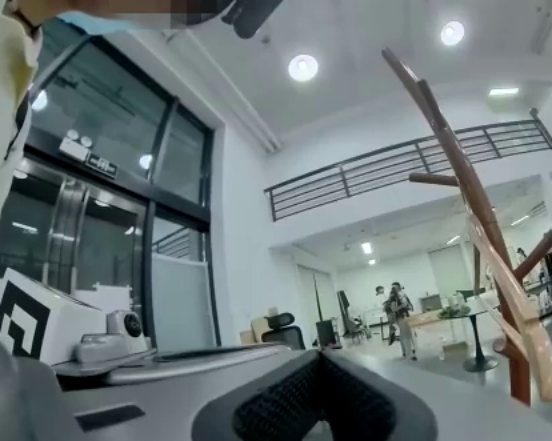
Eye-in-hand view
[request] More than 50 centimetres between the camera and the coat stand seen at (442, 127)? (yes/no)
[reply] no
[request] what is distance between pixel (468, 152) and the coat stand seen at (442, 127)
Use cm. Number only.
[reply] 448.6
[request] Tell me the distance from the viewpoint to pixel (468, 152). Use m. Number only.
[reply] 2.842
